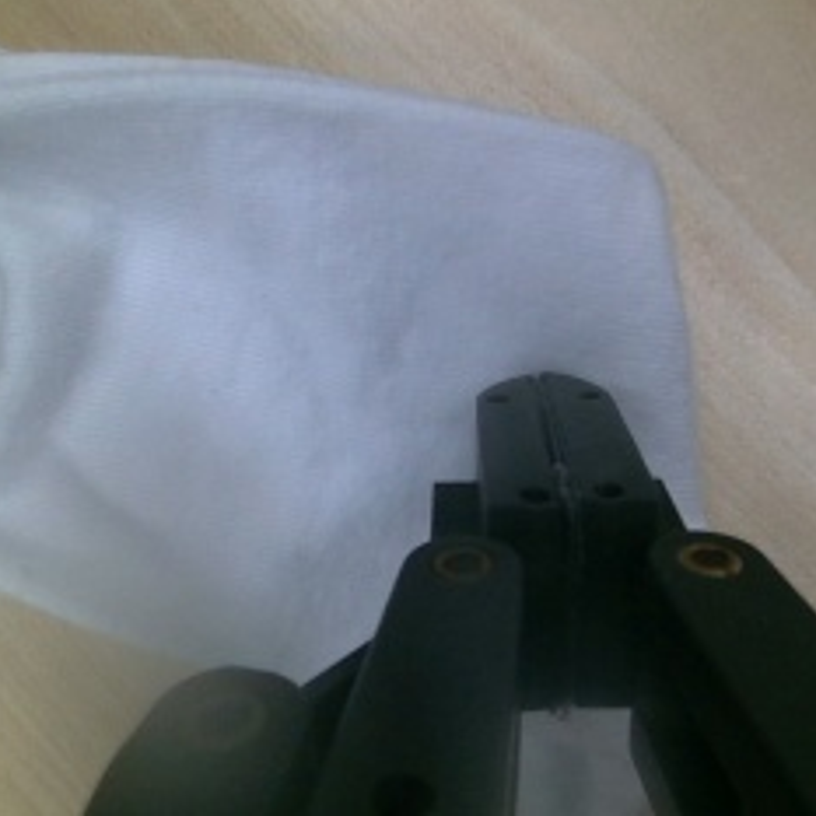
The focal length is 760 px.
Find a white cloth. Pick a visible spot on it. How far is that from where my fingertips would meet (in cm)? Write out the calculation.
Where the fingertips would meet: pixel (531, 439), depth ~ 11.2 cm
White cloth: pixel (131, 425), depth ~ 10.0 cm
Forward = object depth - fingertip depth = 10.0 - 11.2 = -1.2 cm
Right of the fingertips ~ -5.4 cm
Down from the fingertips ~ -0.3 cm
Distance = sqrt(forward**2 + right**2 + down**2) = sqrt((-1.2)**2 + (-5.4)**2 + (-0.3)**2) = 5.5 cm
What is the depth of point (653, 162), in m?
0.11
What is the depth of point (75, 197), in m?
0.10
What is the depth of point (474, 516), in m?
0.08
